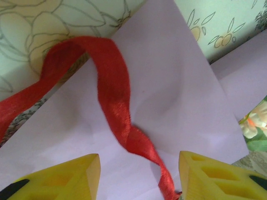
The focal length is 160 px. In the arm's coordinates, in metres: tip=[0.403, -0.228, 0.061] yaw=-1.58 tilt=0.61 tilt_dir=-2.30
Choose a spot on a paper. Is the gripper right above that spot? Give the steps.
Paper: pixel (179, 91)
Spot straight below the gripper: (124, 134)
Offset right in the picture ≈ 0.045 m
Offset up in the picture ≈ 0.014 m
Picture right, in the arm's axes = (cos(yaw), sin(yaw)) = (cos(-1.58), sin(-1.58)) = (-0.009, -1.000)
Picture up, in the arm's axes = (-sin(yaw), cos(yaw)) = (1.000, -0.009)
Move = offset right × picture right + offset up × picture up = 0.045 × (-0.009, -1.000) + 0.014 × (1.000, -0.009) = (0.014, -0.045) m
New position = tip + move = (0.403, -0.228) + (0.014, -0.045) = (0.417, -0.273) m
Distance to move = √(0.014² + (-0.045)²) = 0.047 m
Lined up (within 0.02 m)? 0.047 ≥ 0.02, so no
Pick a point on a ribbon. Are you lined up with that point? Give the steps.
Ribbon: pixel (113, 87)
Spot straight below the gripper: (124, 134)
Offset right in the picture ≈ 0.001 m
Offset up in the picture ≈ 0.032 m
Picture right, in the arm's axes = (cos(yaw), sin(yaw)) = (cos(-1.58), sin(-1.58)) = (-0.009, -1.000)
Picture up, in the arm's axes = (-sin(yaw), cos(yaw)) = (1.000, -0.009)
Move = offset right × picture right + offset up × picture up = 0.001 × (-0.009, -1.000) + 0.032 × (1.000, -0.009) = (0.032, -0.001) m
New position = tip + move = (0.403, -0.228) + (0.032, -0.001) = (0.435, -0.229) m
Distance to move = √(0.032² + (-0.001)²) = 0.032 m
Lined up (within 0.02 m)? 0.032 ≥ 0.02, so no
